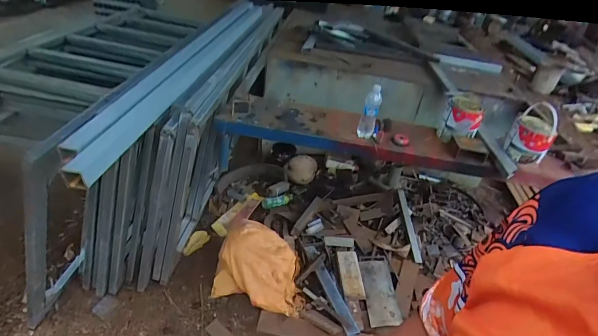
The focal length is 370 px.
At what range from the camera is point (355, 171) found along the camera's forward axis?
7.934 feet

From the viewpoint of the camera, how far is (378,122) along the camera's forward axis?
63.73 inches

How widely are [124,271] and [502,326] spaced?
167.6 centimetres

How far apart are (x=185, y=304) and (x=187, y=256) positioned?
0.905 feet

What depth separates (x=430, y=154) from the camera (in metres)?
1.51

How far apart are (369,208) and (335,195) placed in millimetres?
228

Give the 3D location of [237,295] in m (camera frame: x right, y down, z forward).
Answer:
(-0.269, 0.557, 1.602)

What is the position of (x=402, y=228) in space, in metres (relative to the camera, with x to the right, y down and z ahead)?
(0.584, 0.342, 2.072)

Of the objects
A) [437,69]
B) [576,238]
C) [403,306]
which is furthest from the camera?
[437,69]

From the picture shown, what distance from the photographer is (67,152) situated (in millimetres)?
944

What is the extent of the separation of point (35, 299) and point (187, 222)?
0.67 metres

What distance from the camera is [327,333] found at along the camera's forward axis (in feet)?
4.80

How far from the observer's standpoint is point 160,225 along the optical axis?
5.129 feet

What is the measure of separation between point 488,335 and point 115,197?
1410 millimetres

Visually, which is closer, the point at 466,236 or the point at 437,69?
the point at 466,236

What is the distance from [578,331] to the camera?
0.566 ft

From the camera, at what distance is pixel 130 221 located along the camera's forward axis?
1.50 meters

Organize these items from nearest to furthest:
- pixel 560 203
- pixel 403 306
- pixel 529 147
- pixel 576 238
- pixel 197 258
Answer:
1. pixel 576 238
2. pixel 560 203
3. pixel 529 147
4. pixel 403 306
5. pixel 197 258

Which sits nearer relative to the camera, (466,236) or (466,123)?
(466,123)

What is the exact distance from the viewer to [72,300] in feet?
5.03

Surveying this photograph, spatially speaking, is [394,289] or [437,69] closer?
[394,289]

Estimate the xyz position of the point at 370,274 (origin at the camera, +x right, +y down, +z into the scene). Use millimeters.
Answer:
(348, 518, 1782)

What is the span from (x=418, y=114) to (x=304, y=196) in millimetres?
994
